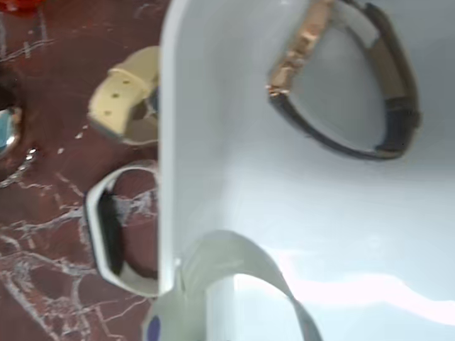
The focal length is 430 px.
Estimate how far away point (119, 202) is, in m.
0.242
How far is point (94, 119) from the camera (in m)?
0.160
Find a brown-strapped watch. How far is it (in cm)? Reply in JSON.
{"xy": [336, 9], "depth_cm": 17.9}
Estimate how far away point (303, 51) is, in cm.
17.3
